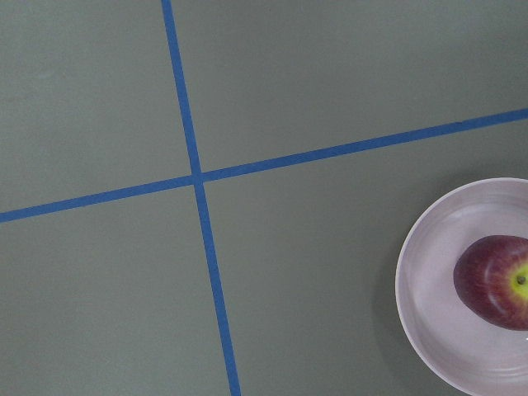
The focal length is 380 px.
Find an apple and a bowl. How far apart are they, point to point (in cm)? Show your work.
Apple: pixel (490, 274), depth ≈ 30.8 cm
Bowl: pixel (479, 356), depth ≈ 35.9 cm
Gap across the image ≈ 9.0 cm
Depth gap = 35.9 − 30.8 = 5.1 cm
Total distance = √(gap across the image² + depth gap²) = √(9.0² + 5.1²) = 10.3 cm
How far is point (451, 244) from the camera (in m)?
0.369
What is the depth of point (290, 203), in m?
0.389
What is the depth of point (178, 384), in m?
0.387
